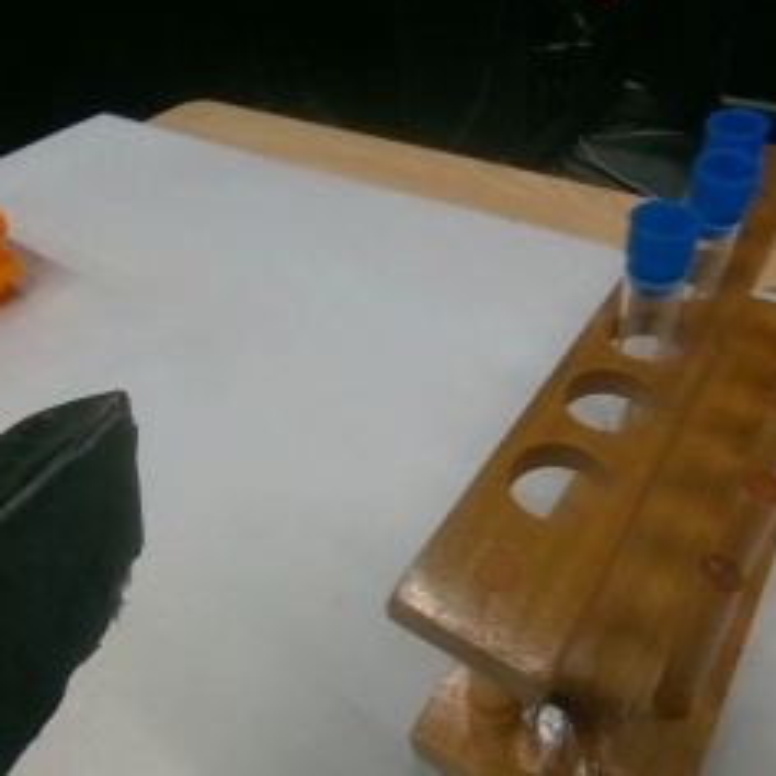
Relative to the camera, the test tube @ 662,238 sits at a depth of 160 mm.
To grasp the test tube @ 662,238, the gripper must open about 13 mm.
